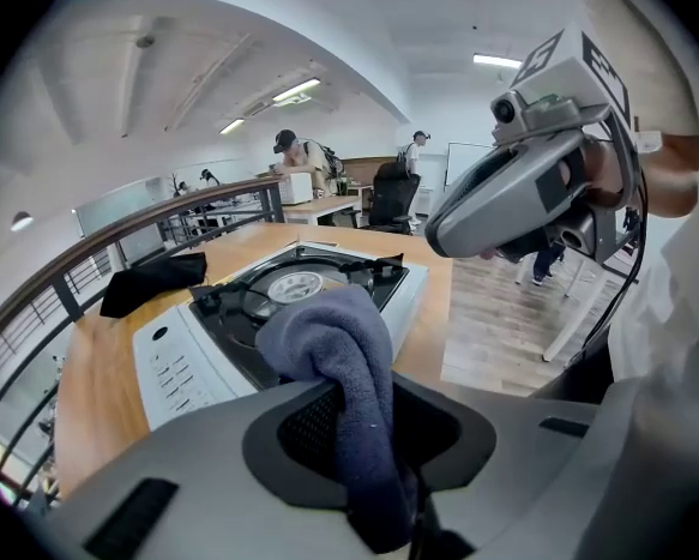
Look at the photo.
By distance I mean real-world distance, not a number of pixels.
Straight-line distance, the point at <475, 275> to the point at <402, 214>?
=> About 1071 millimeters
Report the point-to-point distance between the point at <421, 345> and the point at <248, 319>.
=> About 211 millimeters
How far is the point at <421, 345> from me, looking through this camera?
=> About 223 millimeters
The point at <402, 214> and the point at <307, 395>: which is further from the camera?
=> The point at <402, 214>
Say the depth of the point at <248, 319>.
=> About 168 millimeters
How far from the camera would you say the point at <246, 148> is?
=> About 4698 millimeters
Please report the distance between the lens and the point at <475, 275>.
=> About 1754 millimeters
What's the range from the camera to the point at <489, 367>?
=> About 859 millimeters
